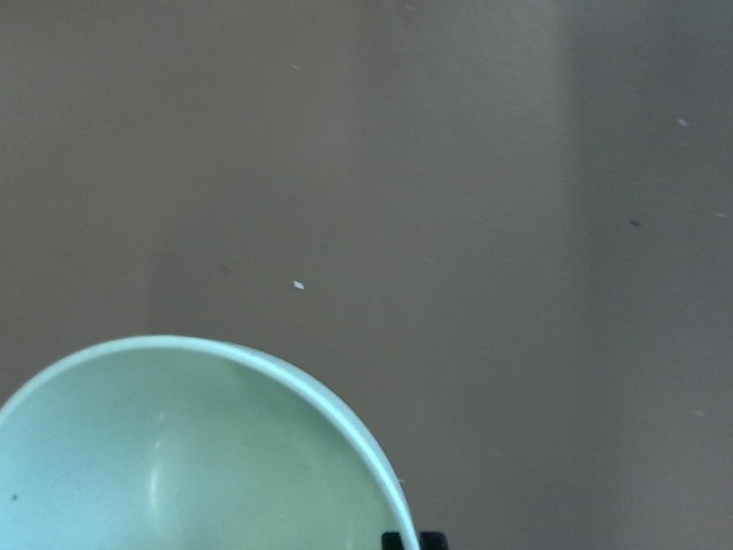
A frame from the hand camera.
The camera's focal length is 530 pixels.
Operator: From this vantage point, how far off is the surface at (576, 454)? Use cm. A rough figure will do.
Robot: Somewhere near 23 centimeters.
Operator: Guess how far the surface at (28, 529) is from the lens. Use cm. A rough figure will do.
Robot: Maybe 18 centimeters.
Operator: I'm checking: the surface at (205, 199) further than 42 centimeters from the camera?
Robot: No.
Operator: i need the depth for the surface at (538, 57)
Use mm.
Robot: Its depth is about 234 millimeters.
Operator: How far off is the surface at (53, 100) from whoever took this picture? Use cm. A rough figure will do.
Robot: Its depth is about 30 centimeters.
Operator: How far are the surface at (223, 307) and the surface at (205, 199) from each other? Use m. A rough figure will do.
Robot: Roughly 0.06 meters.
